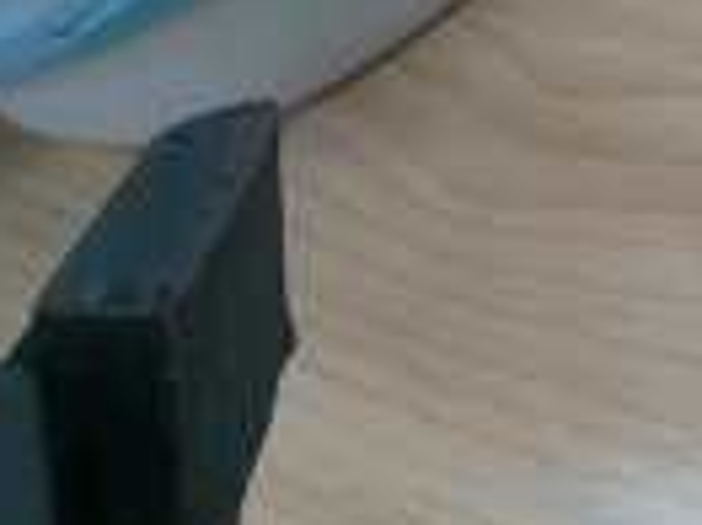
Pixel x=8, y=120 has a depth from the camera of twenty-one centimetres.
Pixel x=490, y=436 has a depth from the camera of sixteen centimetres.
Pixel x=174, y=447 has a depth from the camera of seven centimetres.
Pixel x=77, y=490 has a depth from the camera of eight centimetres.
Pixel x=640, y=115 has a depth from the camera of eighteen centimetres.
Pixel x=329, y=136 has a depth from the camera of nineteen centimetres.
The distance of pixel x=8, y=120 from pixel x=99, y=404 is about fifteen centimetres.
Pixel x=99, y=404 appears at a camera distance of seven centimetres.
